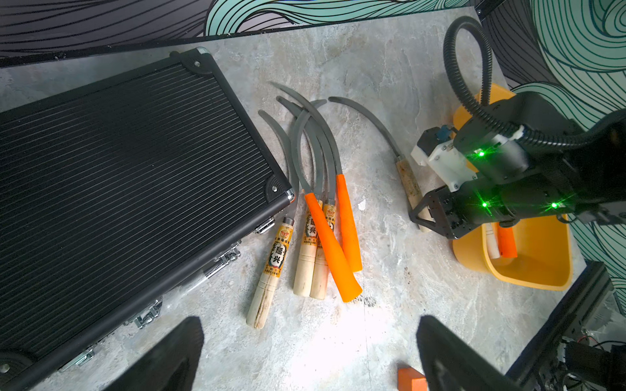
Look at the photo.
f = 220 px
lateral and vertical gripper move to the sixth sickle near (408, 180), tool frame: 18.0 centimetres right / 6.3 centimetres down
